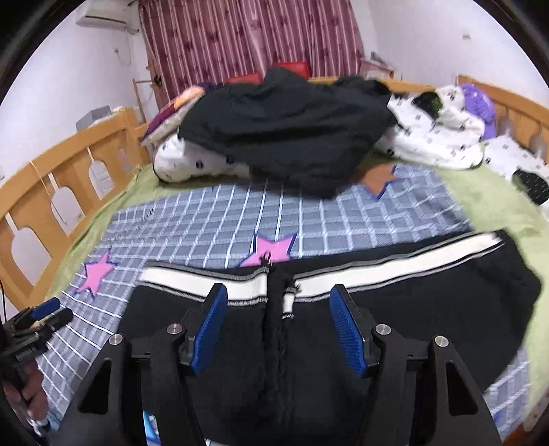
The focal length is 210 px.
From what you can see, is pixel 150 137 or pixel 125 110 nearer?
pixel 150 137

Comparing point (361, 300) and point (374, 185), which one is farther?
point (374, 185)

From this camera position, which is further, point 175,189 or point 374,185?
point 175,189

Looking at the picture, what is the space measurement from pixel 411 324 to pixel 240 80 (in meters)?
2.346

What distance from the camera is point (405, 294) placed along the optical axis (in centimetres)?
22.4

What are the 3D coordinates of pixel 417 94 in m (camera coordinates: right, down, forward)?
(0.736, -0.738, 0.758)

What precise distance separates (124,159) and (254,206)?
3.039 ft

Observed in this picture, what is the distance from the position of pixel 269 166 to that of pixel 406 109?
0.782 meters

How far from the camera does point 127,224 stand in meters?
0.542

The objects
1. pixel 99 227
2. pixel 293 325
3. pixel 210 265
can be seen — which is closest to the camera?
pixel 293 325

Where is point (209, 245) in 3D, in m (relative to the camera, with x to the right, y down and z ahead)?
(-0.135, 0.023, 0.399)

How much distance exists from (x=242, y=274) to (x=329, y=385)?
0.187 m

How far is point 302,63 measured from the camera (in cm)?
161.6

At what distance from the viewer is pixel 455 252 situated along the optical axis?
0.773 ft

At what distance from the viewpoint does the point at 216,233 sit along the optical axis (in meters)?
0.425

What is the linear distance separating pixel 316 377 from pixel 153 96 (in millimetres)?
2839

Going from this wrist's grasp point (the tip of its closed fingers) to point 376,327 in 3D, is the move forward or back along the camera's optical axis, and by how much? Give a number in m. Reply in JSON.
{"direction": "back", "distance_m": 0.056}

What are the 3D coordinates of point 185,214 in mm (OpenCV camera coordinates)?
(-240, -50, 506)

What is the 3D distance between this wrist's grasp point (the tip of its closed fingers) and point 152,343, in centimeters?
8.4

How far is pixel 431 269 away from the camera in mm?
237

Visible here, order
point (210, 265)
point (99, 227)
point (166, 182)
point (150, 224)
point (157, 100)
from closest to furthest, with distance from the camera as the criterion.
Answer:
point (210, 265)
point (150, 224)
point (99, 227)
point (166, 182)
point (157, 100)

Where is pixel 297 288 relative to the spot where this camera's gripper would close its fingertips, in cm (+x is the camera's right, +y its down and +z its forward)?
(2.4, 3.7, 14.7)

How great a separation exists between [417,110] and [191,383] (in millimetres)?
1163

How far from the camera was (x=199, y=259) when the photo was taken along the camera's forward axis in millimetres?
374

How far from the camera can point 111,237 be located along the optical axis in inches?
20.00

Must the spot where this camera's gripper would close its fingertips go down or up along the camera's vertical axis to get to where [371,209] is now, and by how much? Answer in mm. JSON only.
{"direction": "up", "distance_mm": 85}

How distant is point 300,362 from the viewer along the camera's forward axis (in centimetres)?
19.5
